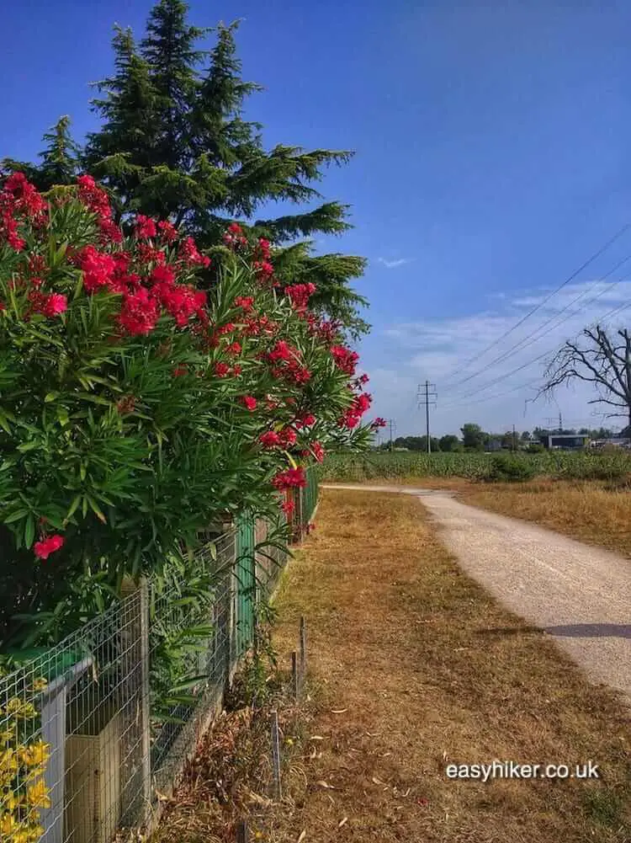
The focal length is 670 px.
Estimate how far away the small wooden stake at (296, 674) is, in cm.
437.5
